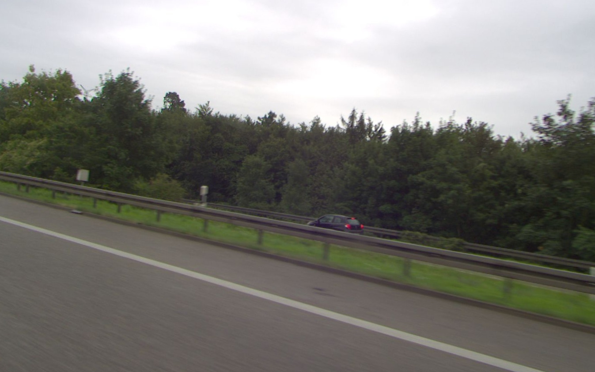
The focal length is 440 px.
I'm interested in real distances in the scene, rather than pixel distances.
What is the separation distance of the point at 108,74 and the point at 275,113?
173ft

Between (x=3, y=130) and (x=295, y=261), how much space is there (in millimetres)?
24976

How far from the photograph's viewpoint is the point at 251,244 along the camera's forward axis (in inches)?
426

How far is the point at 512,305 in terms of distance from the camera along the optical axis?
7.56m

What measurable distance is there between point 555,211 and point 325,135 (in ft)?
130

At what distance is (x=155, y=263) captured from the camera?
7.66 metres

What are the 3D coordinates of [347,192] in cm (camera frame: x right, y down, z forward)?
(454, 56, 3915)

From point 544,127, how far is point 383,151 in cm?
1301

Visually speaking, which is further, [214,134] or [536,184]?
[214,134]

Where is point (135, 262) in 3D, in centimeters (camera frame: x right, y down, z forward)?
(-276, 126, 750)

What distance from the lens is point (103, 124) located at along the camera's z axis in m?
24.8

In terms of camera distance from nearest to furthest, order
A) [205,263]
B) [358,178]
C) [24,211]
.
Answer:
[205,263] → [24,211] → [358,178]

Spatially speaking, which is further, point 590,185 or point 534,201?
point 534,201

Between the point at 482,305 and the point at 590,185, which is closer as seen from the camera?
the point at 482,305

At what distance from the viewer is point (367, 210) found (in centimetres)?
3579

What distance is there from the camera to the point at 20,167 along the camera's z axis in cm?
2365

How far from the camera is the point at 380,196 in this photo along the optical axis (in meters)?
36.1

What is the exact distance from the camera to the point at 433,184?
31381 mm

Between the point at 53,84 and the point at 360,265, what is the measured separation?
25.4m

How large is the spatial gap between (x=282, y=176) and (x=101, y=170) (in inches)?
1318

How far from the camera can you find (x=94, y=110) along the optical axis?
25783mm

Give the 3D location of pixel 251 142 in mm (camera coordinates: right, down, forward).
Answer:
(-6908, -6298, 65520)

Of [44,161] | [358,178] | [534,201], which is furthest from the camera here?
[358,178]
